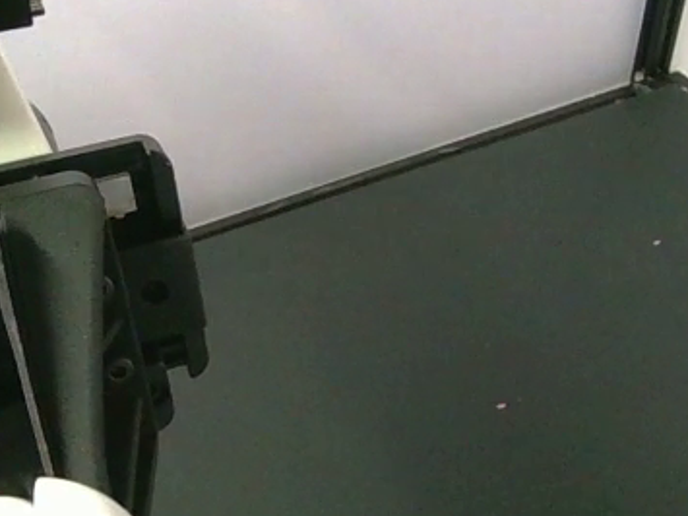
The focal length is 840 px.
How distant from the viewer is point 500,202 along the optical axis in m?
0.778

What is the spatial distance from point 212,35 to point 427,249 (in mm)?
263

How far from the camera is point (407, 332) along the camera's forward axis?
672mm

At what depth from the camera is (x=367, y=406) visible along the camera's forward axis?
2.047 feet

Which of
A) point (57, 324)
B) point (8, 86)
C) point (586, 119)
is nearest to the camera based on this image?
point (57, 324)

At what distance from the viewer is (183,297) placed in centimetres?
19.8

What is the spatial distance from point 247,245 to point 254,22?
0.198 metres

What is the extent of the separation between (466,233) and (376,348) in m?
0.153

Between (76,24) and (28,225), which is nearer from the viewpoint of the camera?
(28,225)

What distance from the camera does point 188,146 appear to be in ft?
2.553

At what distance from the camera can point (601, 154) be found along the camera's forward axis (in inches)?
32.50

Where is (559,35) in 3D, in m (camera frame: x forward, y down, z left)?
(0.894, -0.238, -0.229)

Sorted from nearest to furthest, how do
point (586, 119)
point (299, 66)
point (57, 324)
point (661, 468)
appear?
point (57, 324), point (661, 468), point (299, 66), point (586, 119)

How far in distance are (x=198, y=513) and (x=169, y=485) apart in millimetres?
31

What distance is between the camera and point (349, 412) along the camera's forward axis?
0.621 m

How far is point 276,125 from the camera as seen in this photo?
0.808 m

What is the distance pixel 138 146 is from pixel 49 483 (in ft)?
0.272

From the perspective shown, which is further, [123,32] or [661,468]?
[123,32]

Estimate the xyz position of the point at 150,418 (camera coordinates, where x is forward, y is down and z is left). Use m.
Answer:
(0.189, 0.036, 0.044)

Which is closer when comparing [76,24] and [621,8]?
[76,24]

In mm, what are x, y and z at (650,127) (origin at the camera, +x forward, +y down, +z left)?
(853, -133, -310)

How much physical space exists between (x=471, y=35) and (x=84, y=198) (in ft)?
2.407

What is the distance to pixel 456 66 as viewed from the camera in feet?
2.821
